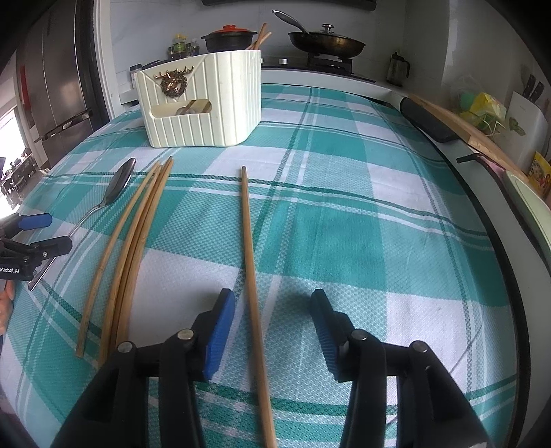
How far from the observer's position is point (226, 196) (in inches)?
7.27

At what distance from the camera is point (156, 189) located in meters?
0.19

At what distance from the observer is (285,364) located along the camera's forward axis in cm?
9.9

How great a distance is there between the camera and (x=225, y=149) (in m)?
0.25

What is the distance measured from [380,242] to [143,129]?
0.45 metres

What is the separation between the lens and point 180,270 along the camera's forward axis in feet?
0.45

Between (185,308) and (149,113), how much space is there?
259mm

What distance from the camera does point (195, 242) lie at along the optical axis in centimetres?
15.0

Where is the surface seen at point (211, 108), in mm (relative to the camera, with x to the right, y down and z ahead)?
(-72, -156, 212)

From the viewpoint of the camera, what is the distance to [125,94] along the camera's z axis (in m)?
0.56

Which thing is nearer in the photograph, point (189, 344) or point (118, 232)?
point (189, 344)

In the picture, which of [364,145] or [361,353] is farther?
[364,145]

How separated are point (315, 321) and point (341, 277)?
0.04m

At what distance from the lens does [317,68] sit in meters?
0.58

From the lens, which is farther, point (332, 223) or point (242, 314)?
point (332, 223)

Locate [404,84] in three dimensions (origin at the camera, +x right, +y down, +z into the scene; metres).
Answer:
(0.651, -0.751, 0.673)

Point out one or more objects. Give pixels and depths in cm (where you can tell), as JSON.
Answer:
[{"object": "holder", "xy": [204, 103], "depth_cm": 20.7}, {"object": "frying pan", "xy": [326, 43]}, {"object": "spoon", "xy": [115, 187], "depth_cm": 18.5}, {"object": "cutting board", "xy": [461, 124]}, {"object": "knife block", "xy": [524, 118]}, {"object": "fridge", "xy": [51, 86]}]

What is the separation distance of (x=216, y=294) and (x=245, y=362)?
46mm
